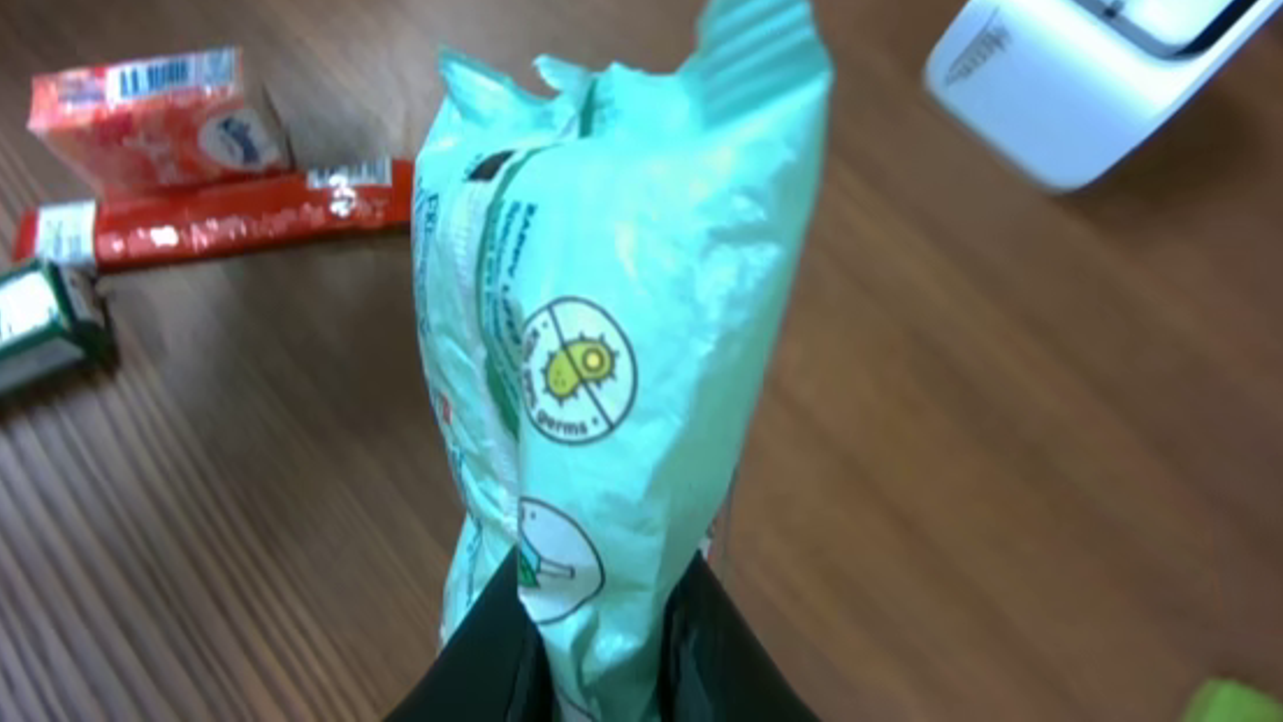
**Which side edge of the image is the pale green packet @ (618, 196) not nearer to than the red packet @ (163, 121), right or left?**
Left.

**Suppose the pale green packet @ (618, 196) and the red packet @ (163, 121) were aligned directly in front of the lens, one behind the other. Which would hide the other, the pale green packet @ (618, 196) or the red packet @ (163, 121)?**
The pale green packet.

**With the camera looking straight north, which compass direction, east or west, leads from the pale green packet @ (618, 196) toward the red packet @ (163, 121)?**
West.

